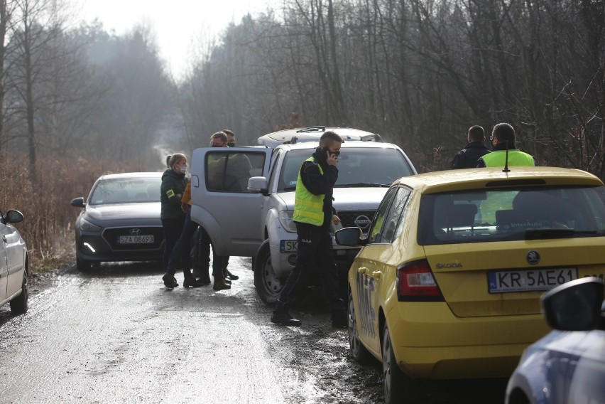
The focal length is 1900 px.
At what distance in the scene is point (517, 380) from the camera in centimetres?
698

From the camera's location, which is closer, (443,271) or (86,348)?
(443,271)

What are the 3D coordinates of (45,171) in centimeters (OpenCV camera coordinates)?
(-780, -94, 5756)

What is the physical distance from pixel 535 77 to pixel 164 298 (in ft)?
56.6

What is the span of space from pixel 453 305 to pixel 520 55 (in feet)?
104

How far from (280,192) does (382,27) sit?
2319 cm

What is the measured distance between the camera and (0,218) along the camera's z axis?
21.4 metres

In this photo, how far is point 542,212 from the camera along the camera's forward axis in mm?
11445

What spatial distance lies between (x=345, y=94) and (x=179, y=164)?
38605mm

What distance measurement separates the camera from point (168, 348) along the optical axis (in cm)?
1711

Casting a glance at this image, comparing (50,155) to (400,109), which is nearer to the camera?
(400,109)

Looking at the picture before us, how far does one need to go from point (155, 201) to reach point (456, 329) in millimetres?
25420

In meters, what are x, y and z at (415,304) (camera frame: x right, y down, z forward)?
(0.65, 0.59, 10.94)

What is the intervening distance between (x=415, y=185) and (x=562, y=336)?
5.94 metres

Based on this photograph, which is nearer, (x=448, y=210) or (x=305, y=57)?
(x=448, y=210)

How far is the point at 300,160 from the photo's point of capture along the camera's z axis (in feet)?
80.3

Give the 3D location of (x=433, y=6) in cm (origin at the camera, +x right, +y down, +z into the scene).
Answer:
(351, -522, 5087)

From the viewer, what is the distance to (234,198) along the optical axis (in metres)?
25.8

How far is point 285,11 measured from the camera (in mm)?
65687

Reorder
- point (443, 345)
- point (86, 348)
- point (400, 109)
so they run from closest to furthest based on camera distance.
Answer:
point (443, 345) < point (86, 348) < point (400, 109)

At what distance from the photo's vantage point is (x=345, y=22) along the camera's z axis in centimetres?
6294

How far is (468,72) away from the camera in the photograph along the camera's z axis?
154ft

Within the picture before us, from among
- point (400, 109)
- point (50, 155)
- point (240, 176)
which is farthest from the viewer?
point (50, 155)
